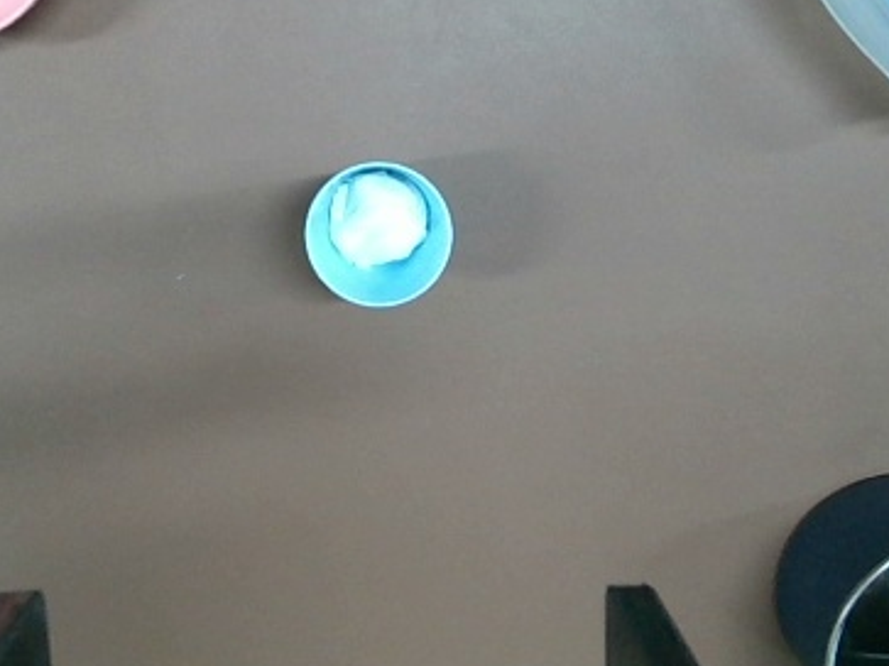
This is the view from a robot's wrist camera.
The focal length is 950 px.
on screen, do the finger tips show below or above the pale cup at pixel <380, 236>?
below
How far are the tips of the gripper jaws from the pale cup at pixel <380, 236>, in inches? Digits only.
16
